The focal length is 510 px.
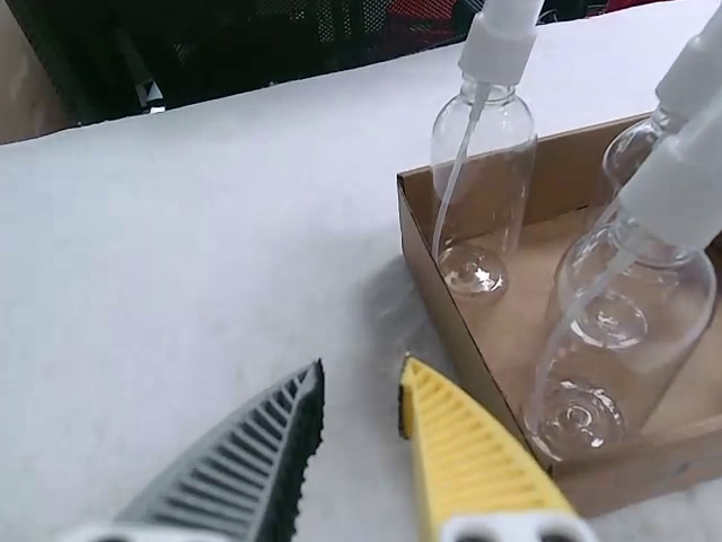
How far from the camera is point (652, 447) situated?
15.6 centimetres

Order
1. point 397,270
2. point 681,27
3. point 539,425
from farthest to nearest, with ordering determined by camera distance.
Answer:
point 681,27 > point 397,270 > point 539,425

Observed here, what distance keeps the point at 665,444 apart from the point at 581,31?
0.376 m

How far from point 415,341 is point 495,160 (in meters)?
0.098

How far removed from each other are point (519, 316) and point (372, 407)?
8.7cm

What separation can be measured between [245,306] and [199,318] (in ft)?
0.080

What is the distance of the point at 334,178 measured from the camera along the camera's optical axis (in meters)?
0.337

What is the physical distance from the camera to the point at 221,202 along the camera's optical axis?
12.93 inches

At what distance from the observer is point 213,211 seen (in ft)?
1.062

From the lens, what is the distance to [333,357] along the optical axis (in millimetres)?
254

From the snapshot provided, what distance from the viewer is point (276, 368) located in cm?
25.1

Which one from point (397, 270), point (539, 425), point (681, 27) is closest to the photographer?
point (539, 425)

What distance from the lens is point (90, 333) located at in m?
0.270

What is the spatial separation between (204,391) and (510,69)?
0.192 metres

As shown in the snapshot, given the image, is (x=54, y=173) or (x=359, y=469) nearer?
(x=359, y=469)

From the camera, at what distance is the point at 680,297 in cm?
14.0

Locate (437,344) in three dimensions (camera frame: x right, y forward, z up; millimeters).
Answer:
(41, 250, -38)

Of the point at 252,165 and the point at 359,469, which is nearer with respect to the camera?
the point at 359,469

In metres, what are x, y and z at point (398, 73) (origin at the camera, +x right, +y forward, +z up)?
(0.037, 0.406, 0.153)

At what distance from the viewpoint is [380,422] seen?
0.236 m

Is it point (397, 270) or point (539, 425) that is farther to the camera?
point (397, 270)

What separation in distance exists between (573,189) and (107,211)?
283mm

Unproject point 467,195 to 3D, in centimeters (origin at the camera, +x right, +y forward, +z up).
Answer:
(5.0, 22.0, 3.1)
